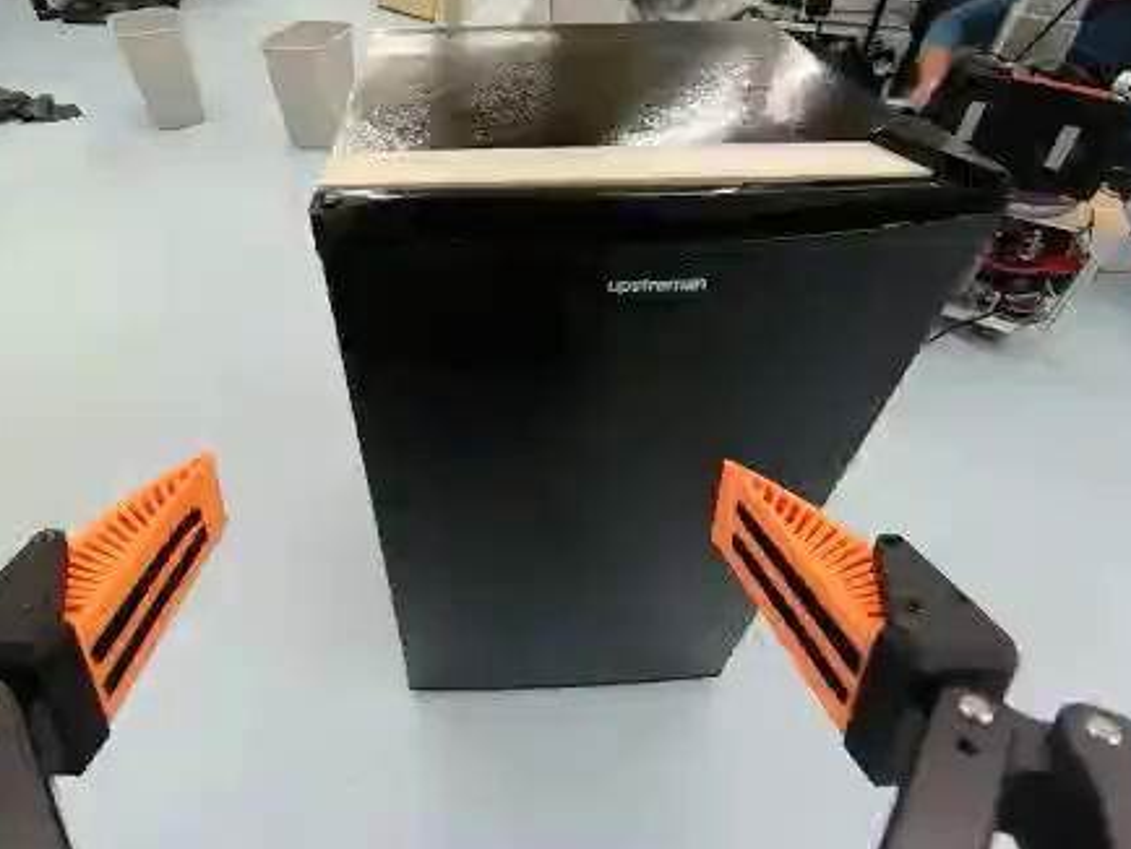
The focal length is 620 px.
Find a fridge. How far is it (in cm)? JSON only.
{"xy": [595, 84], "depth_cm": 57.3}
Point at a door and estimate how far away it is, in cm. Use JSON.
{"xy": [621, 441], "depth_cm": 55.9}
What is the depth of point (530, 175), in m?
0.43
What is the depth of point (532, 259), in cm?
42.9
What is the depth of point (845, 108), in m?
0.53
